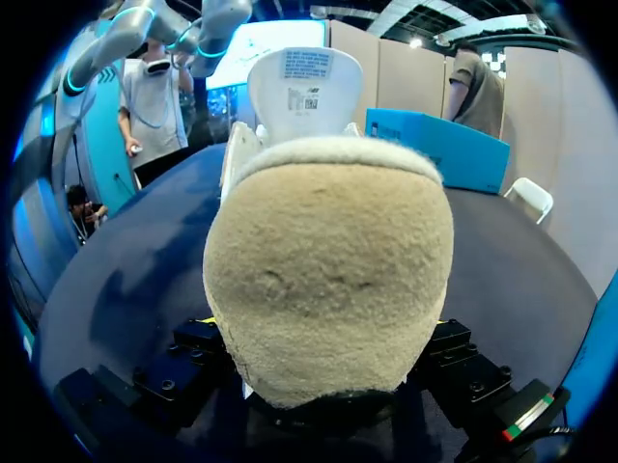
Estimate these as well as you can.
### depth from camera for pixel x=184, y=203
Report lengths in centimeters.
28.4 centimeters.

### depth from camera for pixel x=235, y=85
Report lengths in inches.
51.2 inches.

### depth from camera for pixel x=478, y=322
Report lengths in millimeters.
120 millimeters.

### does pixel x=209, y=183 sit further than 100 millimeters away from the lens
Yes.

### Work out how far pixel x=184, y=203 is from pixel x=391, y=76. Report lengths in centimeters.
232.5 centimeters.

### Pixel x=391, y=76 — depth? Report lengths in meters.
1.582 meters.

